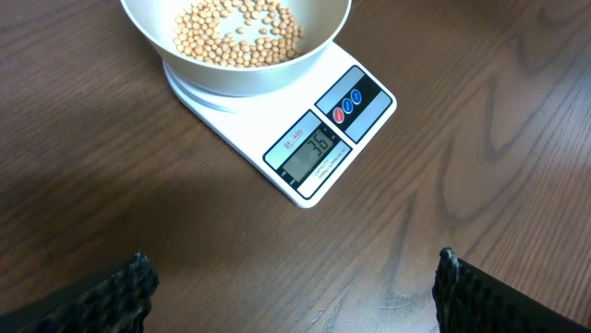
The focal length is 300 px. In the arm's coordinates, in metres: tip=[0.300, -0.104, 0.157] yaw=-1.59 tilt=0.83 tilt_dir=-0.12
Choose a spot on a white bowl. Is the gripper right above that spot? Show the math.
White bowl: pixel (320, 15)
Going straight down, the gripper lands at: (272, 279)
Gap right in the image ≈ 0.029 m
Gap up in the image ≈ 0.211 m
Image right, in the arm's axes = (cos(yaw), sin(yaw)) = (cos(-1.59), sin(-1.59)) = (-0.019, -1.000)
Image up, in the arm's axes = (-sin(yaw), cos(yaw)) = (1.000, -0.019)
Move = gap right × image right + gap up × image up = 0.029 × (-0.019, -1.000) + 0.211 × (1.000, -0.019) = (0.210, -0.033) m
Goal = tip + move = (0.300, -0.104) + (0.210, -0.033) = (0.510, -0.137) m
Distance to move = √(0.210² + (-0.033)²) = 0.213 m
Lined up (within 0.02 m)? 0.213 ≥ 0.02, so no
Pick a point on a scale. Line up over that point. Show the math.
Scale: pixel (300, 129)
Going straight down, the gripper lands at: (272, 279)
Gap right in the image ≈ 0.019 m
Gap up in the image ≈ 0.127 m
Image right, in the arm's axes = (cos(yaw), sin(yaw)) = (cos(-1.59), sin(-1.59)) = (-0.019, -1.000)
Image up, in the arm's axes = (-sin(yaw), cos(yaw)) = (1.000, -0.019)
Move = gap right × image right + gap up × image up = 0.019 × (-0.019, -1.000) + 0.127 × (1.000, -0.019) = (0.127, -0.021) m
Goal = tip + move = (0.300, -0.104) + (0.127, -0.021) = (0.427, -0.125) m
Distance to move = √(0.127² + (-0.021)²) = 0.129 m
Lined up before the move (within 0.02 m)? 0.129 ≥ 0.02, so no
